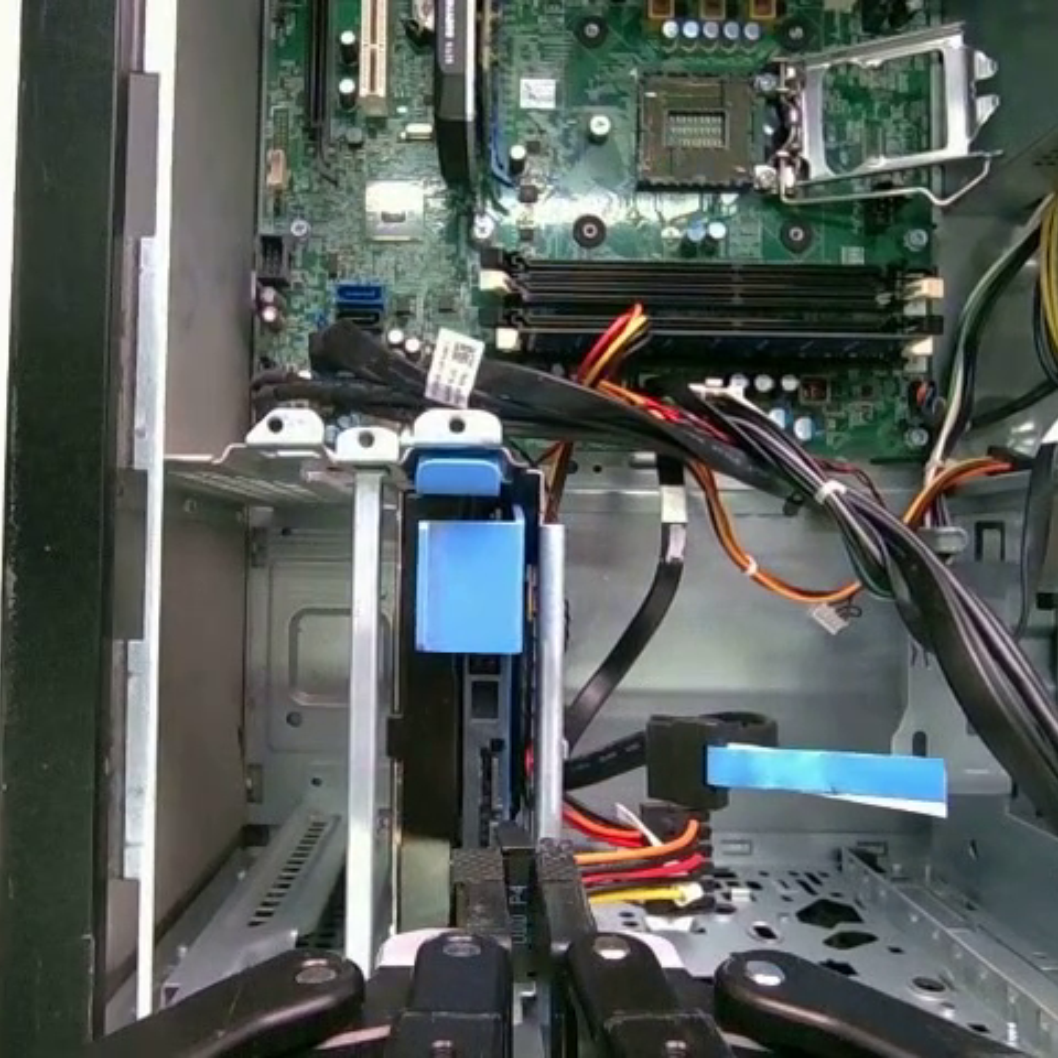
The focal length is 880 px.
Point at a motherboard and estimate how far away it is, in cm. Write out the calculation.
Position in the image: (503, 175)
Edge pixels: (261, 230), (931, 230)
Size in pixels = 931 - 261 = 670 px
Real size: about 24.2 cm
Distance from the camera = focal length * real size / size in pixels = 880 * 24.2 / 670 = 31.8 cm
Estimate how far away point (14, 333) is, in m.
0.16
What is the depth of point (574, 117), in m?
0.32
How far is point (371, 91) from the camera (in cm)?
30.5
